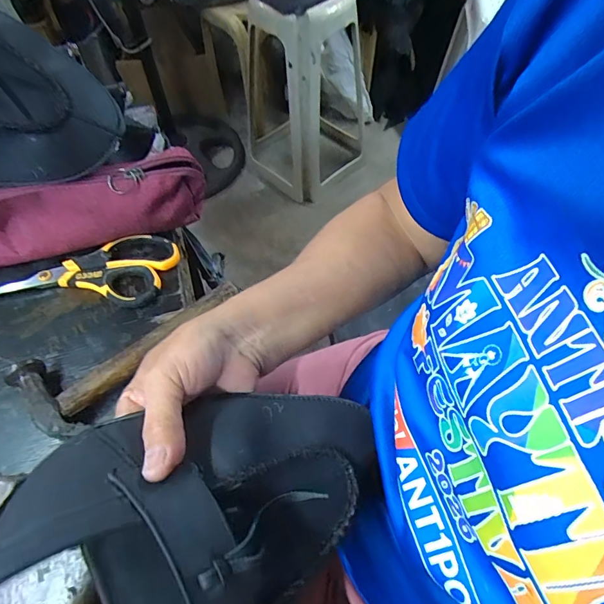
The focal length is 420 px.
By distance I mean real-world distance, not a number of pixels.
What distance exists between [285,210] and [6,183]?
117.9cm

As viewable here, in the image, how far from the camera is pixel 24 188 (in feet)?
1.26

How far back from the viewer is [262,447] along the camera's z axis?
256 mm

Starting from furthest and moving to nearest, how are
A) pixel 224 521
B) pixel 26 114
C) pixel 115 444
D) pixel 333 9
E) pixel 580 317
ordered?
pixel 333 9 → pixel 26 114 → pixel 115 444 → pixel 224 521 → pixel 580 317

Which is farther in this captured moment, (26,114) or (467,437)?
(26,114)

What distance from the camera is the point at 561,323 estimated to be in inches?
6.93

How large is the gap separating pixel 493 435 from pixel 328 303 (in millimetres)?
164

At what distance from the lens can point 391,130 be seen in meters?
1.64

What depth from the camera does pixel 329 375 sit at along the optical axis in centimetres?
49.0

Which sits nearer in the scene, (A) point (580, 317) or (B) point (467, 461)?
(A) point (580, 317)

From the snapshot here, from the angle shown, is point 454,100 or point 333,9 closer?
point 454,100

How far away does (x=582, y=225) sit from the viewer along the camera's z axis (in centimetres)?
16.6

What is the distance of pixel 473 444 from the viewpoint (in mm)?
205

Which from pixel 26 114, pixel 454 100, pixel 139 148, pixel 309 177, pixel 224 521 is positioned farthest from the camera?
pixel 309 177

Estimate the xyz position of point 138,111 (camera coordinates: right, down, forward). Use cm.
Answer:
(-20.8, -24.2, 55.6)

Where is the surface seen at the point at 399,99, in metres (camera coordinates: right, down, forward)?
(0.371, -0.764, 1.623)

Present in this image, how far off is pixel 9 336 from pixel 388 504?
35.7cm

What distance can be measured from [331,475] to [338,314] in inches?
4.89

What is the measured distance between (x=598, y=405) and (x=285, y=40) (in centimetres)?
113.3

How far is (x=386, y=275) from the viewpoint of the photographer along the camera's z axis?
35.6cm

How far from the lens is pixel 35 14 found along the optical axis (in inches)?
72.25

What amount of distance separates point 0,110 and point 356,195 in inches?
52.33

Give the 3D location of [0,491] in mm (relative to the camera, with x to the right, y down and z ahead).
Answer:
(-210, 133, 294)
